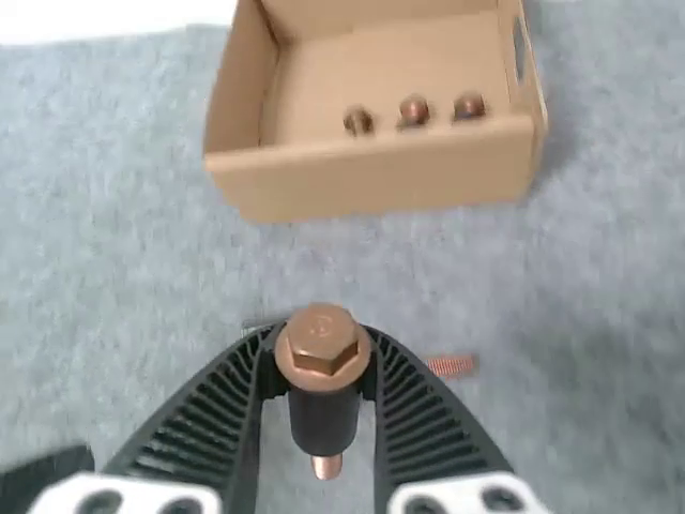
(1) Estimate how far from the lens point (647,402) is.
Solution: Somewhere near 9.2 inches.
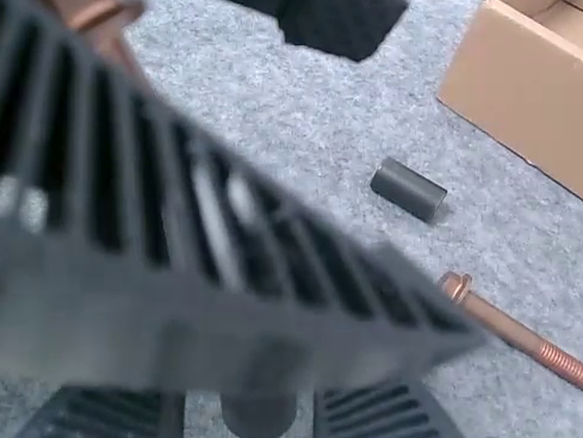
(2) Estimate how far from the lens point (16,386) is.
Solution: Somewhere near 7.7 inches.
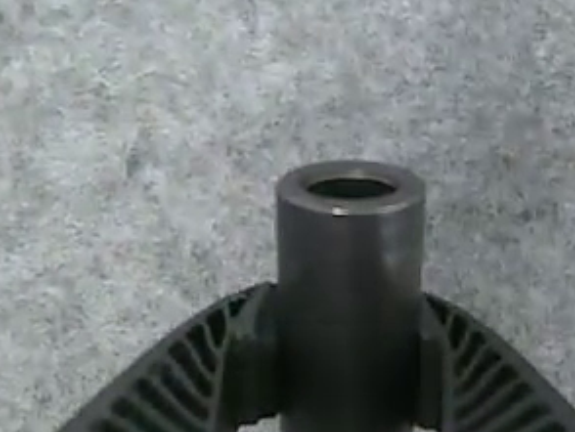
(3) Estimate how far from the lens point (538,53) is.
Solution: Somewhere near 10.0 inches.
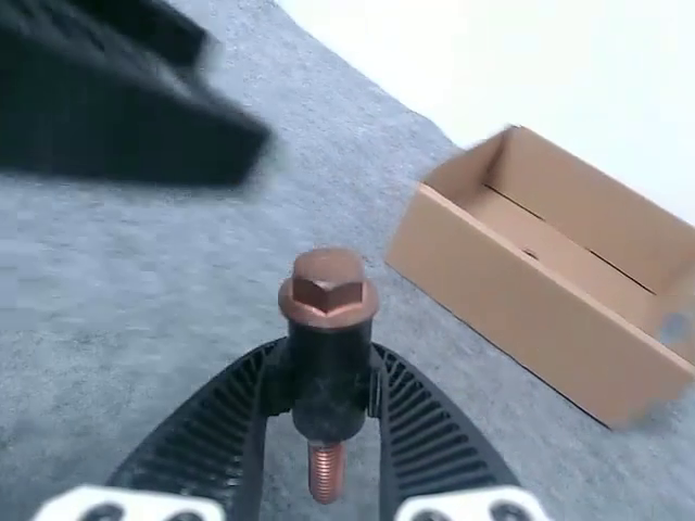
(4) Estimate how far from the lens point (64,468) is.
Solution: Somewhere near 7.8 inches.
